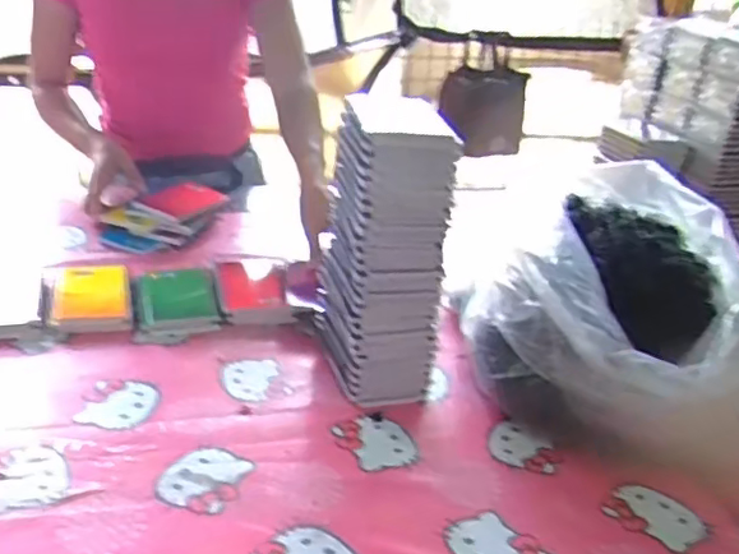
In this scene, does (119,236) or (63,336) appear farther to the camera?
(119,236)

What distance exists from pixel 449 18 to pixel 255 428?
1.525 meters

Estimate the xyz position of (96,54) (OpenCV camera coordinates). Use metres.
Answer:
(-0.491, -0.400, 1.278)

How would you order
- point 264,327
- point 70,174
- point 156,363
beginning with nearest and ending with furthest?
point 156,363, point 264,327, point 70,174

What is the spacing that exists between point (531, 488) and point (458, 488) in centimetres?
6.7

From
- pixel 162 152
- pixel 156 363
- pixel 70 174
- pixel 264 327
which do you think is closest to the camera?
pixel 156 363

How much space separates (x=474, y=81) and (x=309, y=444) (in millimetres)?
1585

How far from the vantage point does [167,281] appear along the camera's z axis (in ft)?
2.981

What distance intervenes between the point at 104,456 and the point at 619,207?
2.020 feet

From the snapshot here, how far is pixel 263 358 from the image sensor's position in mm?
806

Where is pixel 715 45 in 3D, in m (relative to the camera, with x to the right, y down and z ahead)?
(0.586, -0.392, 1.269)

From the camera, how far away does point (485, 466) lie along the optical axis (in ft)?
2.263

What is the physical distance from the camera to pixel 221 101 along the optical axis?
1336 mm

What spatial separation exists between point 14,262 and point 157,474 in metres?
1.221

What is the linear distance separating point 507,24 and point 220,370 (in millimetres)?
1532

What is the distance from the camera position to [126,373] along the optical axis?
0.747 meters

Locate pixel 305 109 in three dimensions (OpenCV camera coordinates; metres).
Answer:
(-0.103, -0.268, 1.154)

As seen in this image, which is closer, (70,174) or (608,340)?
(608,340)

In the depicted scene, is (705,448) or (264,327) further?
(264,327)

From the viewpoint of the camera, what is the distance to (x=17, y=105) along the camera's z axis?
64.73 inches

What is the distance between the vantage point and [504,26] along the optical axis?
78.22 inches

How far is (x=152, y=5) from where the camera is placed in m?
1.245

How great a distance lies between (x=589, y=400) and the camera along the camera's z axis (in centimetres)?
69.0
